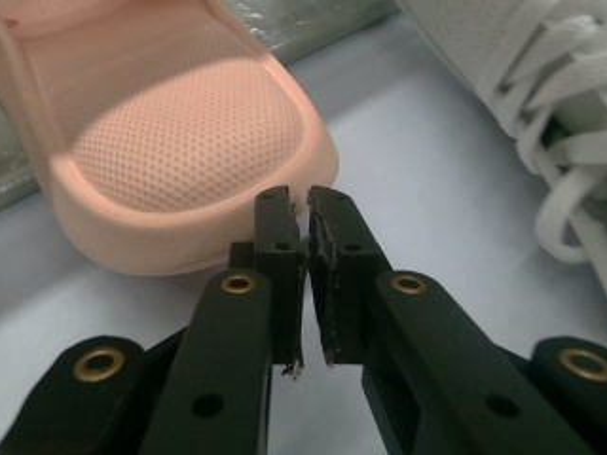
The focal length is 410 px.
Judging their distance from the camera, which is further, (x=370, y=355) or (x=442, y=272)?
(x=442, y=272)

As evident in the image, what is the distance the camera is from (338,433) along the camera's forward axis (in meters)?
0.12

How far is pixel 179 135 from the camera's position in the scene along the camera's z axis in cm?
13.5

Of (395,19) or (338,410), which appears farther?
(395,19)

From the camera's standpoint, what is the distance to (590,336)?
0.457 ft

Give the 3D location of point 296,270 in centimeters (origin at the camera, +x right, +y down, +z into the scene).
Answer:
(-0.1, 0.8, 8.1)

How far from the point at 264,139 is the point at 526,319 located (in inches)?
4.09

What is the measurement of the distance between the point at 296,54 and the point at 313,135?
9.7 centimetres

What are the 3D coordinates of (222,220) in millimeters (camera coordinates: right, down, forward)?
(-21, -2, 105)

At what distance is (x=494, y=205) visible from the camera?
0.17m

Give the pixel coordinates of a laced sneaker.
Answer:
(592, 114)

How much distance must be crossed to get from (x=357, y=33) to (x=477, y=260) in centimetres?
14.5

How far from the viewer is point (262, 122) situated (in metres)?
0.13

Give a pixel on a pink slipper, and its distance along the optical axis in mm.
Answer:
(184,143), 132 mm

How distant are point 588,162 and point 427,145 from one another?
73mm

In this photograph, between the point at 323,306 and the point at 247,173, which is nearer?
the point at 323,306

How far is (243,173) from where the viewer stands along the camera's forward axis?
0.389ft

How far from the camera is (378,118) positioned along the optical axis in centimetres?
19.0

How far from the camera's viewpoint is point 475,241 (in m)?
0.16
